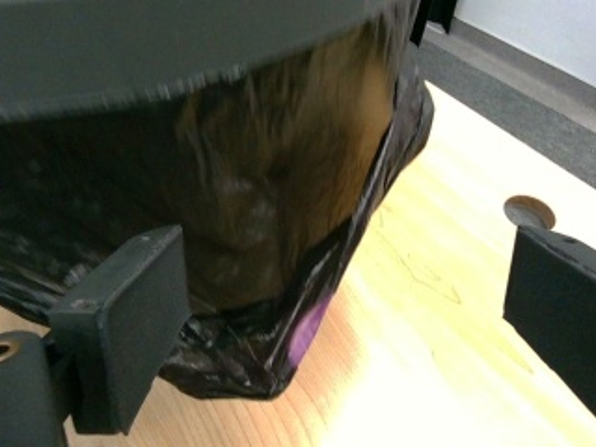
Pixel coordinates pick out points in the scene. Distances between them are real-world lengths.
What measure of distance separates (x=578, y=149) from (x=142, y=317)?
167.0 centimetres

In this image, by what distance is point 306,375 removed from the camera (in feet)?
0.989

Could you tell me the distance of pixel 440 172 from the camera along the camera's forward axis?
43.2 centimetres

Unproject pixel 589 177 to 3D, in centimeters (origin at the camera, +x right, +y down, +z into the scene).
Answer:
(96.1, -15.0, 129.6)

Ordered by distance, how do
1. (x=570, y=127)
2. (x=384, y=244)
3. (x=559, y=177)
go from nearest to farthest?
1. (x=384, y=244)
2. (x=559, y=177)
3. (x=570, y=127)

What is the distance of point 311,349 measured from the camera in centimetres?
31.3

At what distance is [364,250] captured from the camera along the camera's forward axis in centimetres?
37.0

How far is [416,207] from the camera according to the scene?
401 millimetres

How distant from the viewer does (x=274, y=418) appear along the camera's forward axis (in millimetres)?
283

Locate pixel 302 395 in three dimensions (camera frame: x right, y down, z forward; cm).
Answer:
(0.4, 12.5, 29.2)

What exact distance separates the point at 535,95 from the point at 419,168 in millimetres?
1472

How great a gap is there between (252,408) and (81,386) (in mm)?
245

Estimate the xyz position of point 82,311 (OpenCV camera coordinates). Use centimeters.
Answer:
(-3.3, 1.3, 6.2)

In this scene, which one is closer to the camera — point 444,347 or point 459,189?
point 444,347

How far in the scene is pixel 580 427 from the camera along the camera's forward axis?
27.5cm

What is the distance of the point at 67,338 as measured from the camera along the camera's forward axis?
63 mm

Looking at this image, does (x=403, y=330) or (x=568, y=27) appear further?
(x=568, y=27)

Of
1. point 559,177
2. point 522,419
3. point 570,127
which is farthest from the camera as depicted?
point 570,127

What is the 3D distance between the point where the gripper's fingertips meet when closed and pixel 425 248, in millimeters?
279

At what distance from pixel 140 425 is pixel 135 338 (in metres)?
0.255

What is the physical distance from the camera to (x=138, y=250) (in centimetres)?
8.3

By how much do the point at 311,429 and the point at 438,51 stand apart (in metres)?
1.879

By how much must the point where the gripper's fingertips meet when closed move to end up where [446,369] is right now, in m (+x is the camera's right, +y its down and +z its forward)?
(0.100, 0.104, 0.189)

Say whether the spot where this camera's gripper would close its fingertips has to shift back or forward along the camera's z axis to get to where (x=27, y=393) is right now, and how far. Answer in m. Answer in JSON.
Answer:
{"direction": "back", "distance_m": 0.060}

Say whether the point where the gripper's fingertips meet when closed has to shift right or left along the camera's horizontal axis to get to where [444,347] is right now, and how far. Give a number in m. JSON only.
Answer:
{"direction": "right", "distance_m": 0.102}

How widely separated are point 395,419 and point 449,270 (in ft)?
0.453

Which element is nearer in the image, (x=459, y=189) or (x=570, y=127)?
(x=459, y=189)
